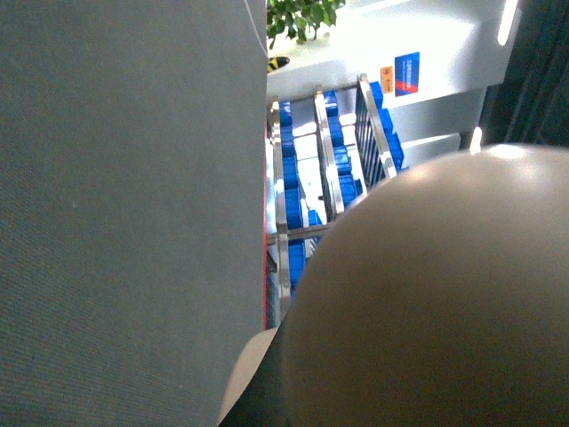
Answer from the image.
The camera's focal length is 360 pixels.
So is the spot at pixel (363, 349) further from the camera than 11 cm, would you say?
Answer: No
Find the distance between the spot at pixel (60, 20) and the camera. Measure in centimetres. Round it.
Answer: 26
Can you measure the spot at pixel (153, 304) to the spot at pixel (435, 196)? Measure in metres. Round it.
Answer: 0.32
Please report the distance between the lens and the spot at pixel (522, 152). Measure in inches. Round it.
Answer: 3
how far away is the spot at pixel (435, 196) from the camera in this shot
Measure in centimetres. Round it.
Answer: 7
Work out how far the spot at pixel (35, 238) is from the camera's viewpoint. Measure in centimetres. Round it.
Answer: 22
